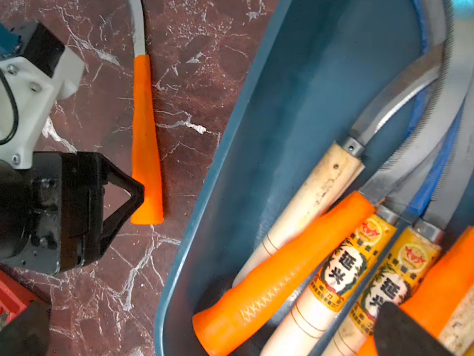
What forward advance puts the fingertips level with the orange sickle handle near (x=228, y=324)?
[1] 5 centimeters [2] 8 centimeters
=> [2]
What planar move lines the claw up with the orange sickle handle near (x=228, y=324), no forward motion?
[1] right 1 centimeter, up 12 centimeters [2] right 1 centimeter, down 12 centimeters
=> [2]
